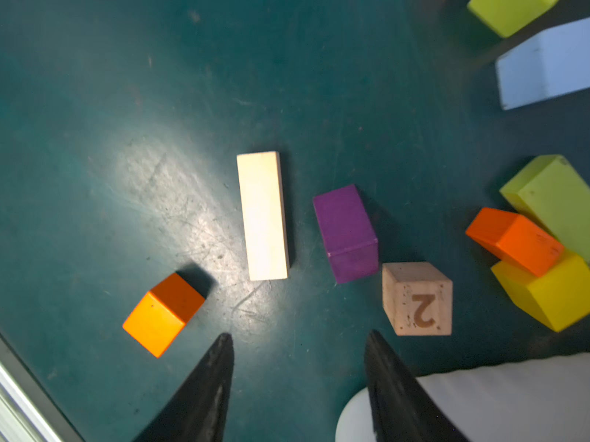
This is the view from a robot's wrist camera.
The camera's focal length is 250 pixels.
Camera distance of the pale wooden oblong block at (263, 216)?
A: 6.0 inches
B: 13.2 inches
Answer: A
Measure how far the pale wooden oblong block at (263, 216) and the orange cube at (164, 314) are from each other.
A: 3.2 inches
B: 1.7 inches
Answer: A
Depth to the orange cube at (164, 314), please.
A: 5.9 inches
B: 3.5 inches
Answer: A
Which lies at a shorter distance from the camera: point (352, 327) or point (438, 86)?
A: point (438, 86)
B: point (352, 327)
Answer: A
